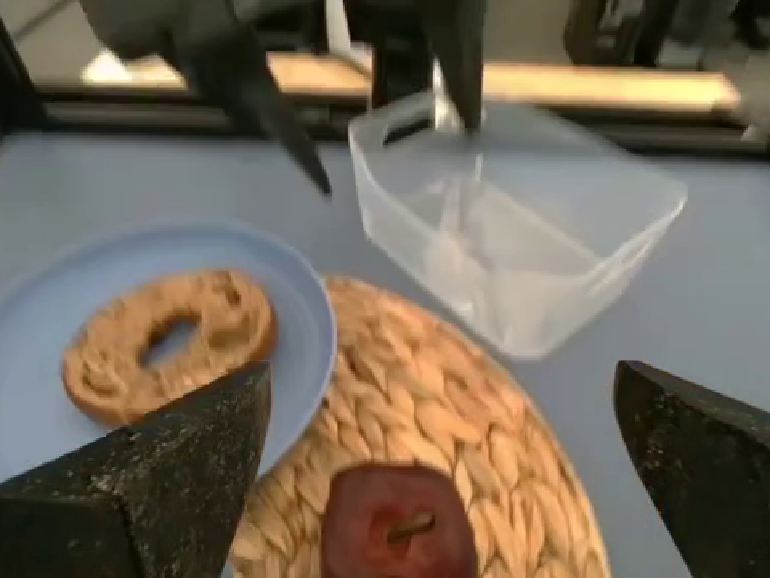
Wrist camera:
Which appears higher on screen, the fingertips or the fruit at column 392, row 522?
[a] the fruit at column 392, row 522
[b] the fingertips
[b] the fingertips
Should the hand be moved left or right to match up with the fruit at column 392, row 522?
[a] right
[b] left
[b] left
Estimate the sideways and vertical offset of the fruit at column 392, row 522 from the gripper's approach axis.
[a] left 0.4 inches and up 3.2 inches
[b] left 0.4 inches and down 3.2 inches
[b] left 0.4 inches and down 3.2 inches
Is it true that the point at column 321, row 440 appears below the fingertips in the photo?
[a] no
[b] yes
[b] yes
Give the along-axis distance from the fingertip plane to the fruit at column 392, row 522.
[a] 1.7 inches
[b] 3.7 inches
[a] 1.7 inches
